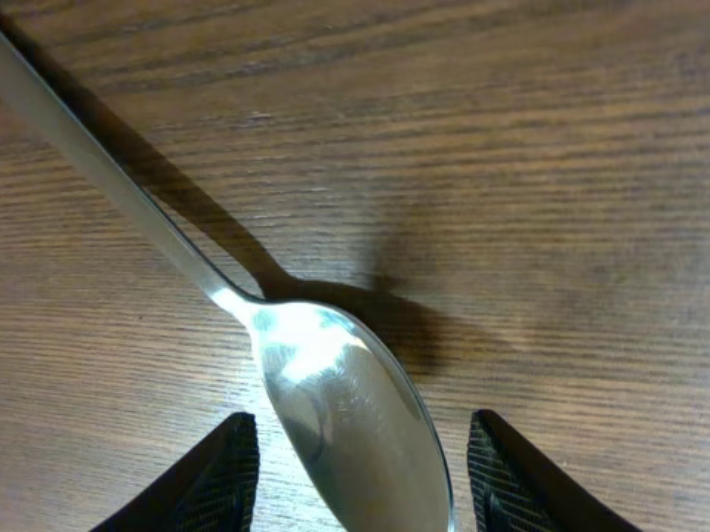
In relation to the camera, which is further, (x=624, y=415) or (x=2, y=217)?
(x=2, y=217)

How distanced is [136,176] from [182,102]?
0.079ft

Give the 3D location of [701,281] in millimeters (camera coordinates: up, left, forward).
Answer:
(-3, -61, 83)

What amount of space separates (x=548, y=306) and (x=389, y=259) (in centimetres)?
3.3

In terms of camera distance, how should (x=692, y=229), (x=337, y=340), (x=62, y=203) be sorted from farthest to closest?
(x=62, y=203), (x=337, y=340), (x=692, y=229)

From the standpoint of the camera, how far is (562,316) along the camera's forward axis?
0.09 meters

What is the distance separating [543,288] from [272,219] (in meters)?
0.06

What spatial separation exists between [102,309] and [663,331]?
0.467 feet

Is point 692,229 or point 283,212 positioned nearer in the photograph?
point 692,229

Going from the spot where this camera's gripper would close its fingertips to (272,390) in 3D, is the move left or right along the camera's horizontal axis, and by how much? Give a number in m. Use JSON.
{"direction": "left", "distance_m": 0.021}

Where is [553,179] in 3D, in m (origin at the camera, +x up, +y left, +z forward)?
(0.016, -0.036, 0.085)

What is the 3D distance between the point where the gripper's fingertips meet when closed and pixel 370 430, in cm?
0.7

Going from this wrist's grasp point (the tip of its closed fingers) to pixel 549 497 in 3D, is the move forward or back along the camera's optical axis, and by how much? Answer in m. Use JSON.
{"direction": "back", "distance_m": 0.035}

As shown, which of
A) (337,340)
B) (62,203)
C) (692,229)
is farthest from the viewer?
(62,203)

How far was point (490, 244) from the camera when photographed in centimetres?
9.4

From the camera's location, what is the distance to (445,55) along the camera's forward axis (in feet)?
0.28

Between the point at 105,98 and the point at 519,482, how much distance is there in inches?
4.60

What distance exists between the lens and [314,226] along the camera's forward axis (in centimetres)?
10.6

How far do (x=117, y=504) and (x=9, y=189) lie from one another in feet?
0.40

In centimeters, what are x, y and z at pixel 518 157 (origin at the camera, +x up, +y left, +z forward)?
(2.0, -3.0, 8.6)

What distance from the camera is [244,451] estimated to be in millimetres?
87

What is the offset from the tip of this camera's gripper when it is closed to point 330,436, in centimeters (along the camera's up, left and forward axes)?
(-0.4, 0.7, 1.1)

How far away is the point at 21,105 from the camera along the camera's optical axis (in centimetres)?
12.0

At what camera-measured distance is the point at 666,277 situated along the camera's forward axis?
0.08 m

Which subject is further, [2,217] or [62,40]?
[2,217]

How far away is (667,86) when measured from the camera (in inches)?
2.92

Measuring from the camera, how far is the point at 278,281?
0.12 metres
